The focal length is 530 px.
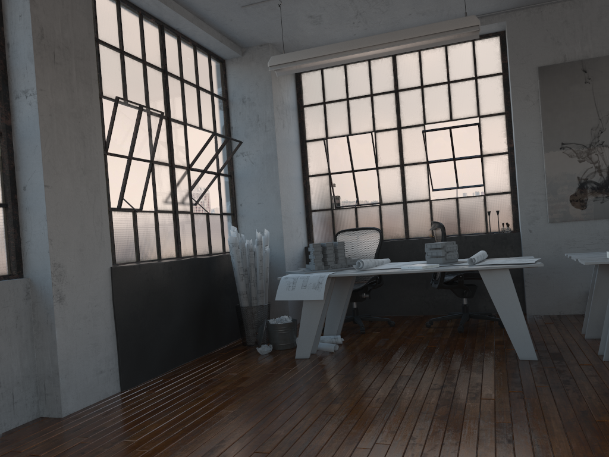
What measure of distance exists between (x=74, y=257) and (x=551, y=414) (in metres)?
3.00

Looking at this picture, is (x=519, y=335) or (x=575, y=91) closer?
(x=519, y=335)

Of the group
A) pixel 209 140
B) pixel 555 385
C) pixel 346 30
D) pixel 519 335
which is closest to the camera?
pixel 555 385

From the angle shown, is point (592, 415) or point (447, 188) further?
point (447, 188)

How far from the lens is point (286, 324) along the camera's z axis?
482cm

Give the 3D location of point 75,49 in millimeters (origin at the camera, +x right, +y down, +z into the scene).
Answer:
(-1570, -1329, 3611)

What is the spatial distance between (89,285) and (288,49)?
155 inches

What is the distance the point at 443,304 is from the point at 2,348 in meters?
4.55

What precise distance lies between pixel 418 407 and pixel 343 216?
12.8 ft

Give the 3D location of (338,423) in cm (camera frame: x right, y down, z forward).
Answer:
(18, 97, 282)

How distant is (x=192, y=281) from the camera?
479cm

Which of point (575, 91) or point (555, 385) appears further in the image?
point (575, 91)

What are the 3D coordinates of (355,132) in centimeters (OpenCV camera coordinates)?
(63, -138, 658)

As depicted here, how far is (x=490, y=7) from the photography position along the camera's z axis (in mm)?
5498

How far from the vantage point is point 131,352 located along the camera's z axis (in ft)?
12.8

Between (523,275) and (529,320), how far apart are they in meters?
0.63

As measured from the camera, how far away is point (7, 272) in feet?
10.8

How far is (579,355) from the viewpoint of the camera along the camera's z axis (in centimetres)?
385

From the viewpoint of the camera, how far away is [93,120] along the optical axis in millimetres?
3728

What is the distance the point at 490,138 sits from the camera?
605cm

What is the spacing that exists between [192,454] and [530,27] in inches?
211

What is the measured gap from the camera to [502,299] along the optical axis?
389 cm

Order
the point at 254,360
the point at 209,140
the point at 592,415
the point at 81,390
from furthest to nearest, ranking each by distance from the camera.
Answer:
the point at 209,140
the point at 254,360
the point at 81,390
the point at 592,415
